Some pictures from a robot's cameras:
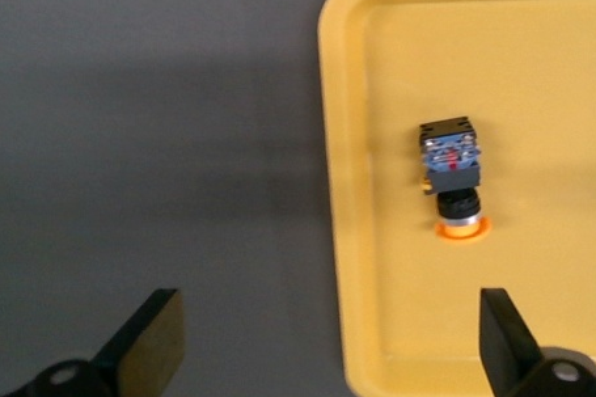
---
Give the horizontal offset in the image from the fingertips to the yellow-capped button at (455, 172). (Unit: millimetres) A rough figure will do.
Right: 75 millimeters.
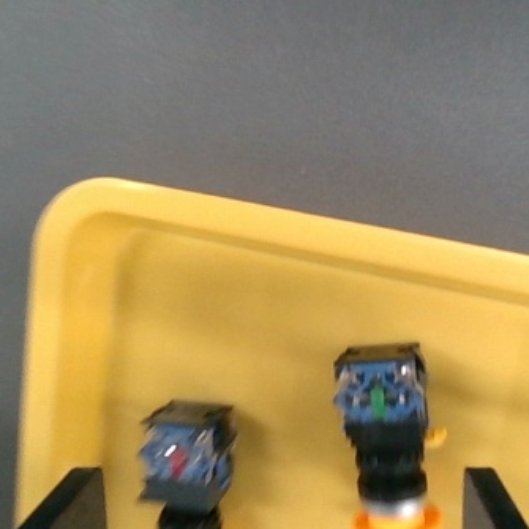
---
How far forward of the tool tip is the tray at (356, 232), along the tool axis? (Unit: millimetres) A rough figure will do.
82 millimeters.
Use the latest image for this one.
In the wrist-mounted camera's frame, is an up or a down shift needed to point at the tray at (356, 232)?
Up.
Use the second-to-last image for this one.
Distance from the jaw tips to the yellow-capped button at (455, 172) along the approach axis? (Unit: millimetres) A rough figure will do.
157 millimeters.
